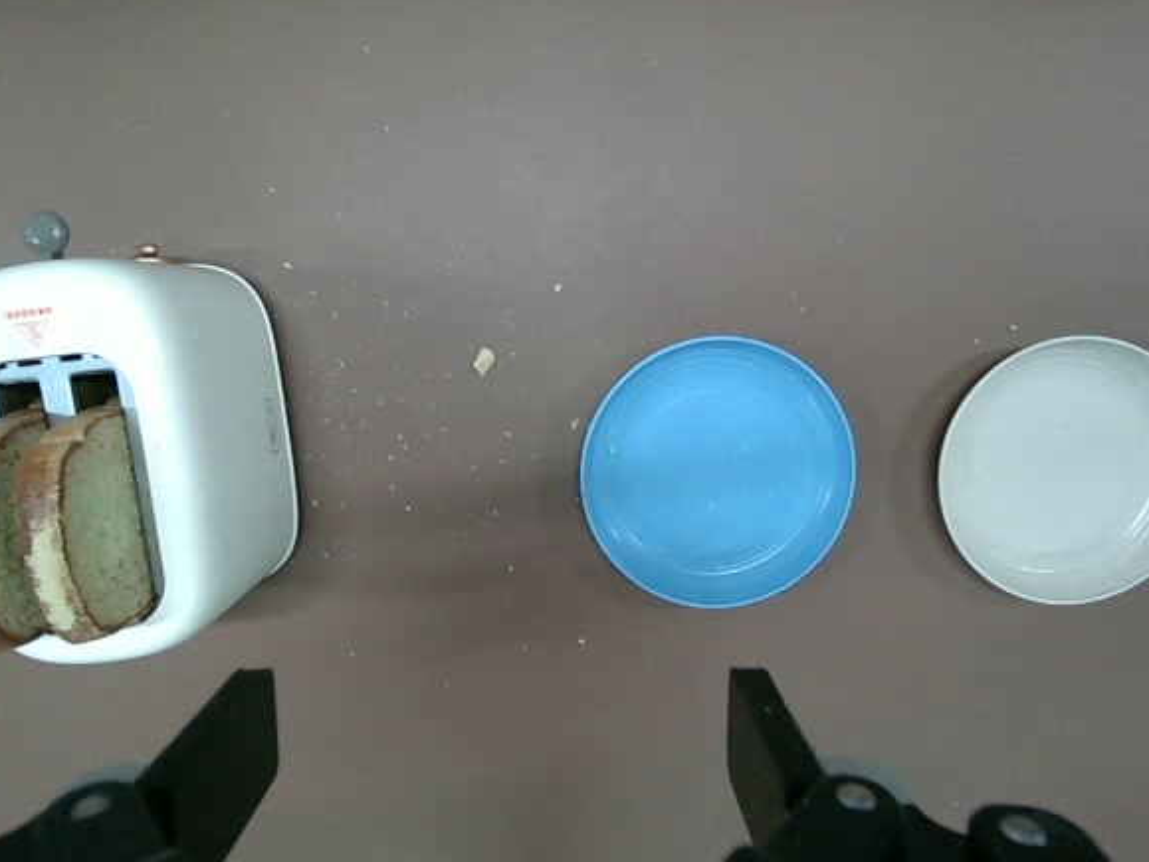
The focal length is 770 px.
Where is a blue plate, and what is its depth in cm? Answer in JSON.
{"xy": [720, 446], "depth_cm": 56.3}
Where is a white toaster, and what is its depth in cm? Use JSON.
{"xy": [153, 331], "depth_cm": 40.3}
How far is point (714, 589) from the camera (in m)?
0.566
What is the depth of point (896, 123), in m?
0.543
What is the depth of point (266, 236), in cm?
55.1
